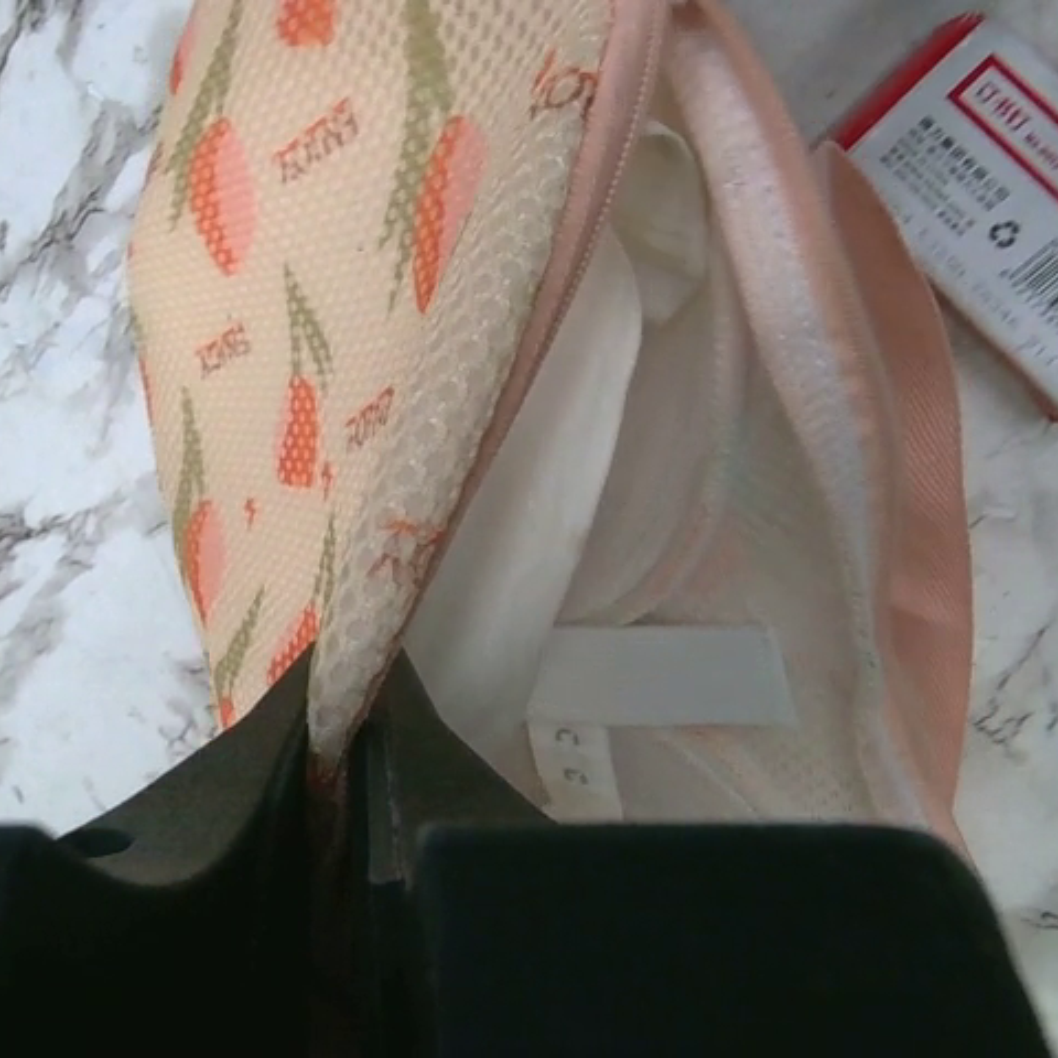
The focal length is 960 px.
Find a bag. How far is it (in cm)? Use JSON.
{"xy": [512, 243], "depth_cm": 10.8}
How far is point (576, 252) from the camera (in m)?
0.11
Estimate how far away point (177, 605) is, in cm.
28.5
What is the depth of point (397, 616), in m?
0.11
